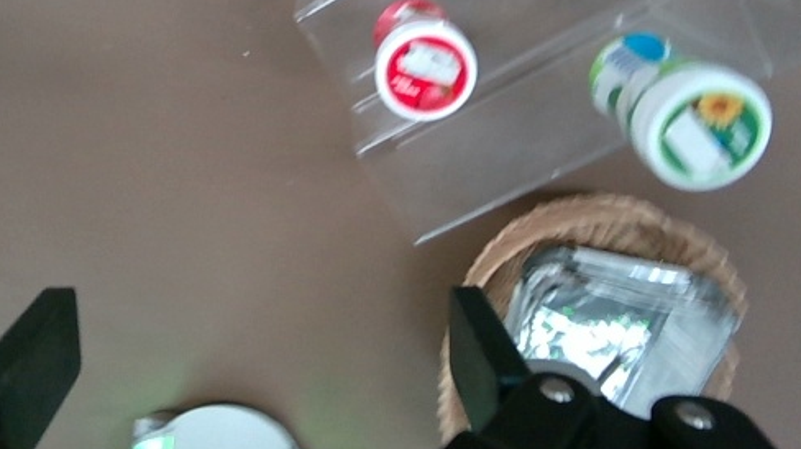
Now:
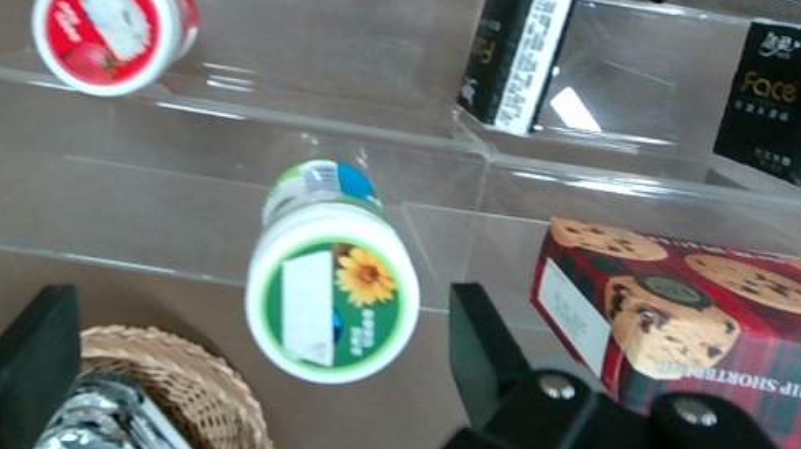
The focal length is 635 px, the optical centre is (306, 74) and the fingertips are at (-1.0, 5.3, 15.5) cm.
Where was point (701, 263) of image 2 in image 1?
out of view
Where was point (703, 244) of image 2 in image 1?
out of view
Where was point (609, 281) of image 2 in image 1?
out of view
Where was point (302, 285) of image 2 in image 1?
[683, 140]
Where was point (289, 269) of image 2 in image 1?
[669, 136]
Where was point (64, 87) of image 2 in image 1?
[427, 123]
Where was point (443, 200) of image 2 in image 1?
[709, 7]
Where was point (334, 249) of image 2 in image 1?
[689, 108]
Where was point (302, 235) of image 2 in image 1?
[662, 113]
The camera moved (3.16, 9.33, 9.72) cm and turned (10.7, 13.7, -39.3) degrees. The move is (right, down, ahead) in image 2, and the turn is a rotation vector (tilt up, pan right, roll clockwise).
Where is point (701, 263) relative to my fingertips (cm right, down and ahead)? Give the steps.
In image 1: out of view, so can't triangulate
Depth by eye: about 25.1 cm
Right of the camera: about 15.8 cm
Down from the camera: about 7.6 cm
Offset = (right, down, depth) - fingertips = (15.8, 7.6, 25.1) - (-1.0, 5.3, 15.5) = (16.8, 2.3, 9.6) cm
Between the fingers? no
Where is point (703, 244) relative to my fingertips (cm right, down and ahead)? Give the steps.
In image 1: out of view, so can't triangulate
Depth by eye: about 27.9 cm
Right of the camera: about 17.7 cm
Down from the camera: about 7.6 cm
Offset = (right, down, depth) - fingertips = (17.7, 7.6, 27.9) - (-1.0, 5.3, 15.5) = (18.7, 2.3, 12.4) cm
Between the fingers? no
